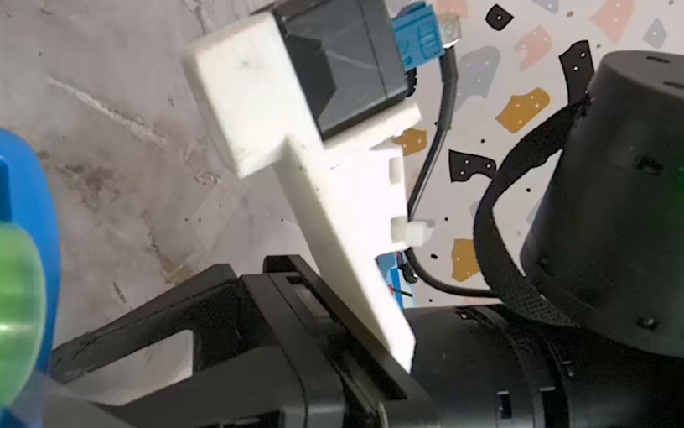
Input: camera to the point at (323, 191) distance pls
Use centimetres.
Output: 13.3
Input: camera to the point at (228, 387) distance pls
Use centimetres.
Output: 12.7
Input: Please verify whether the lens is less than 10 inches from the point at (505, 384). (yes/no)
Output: yes
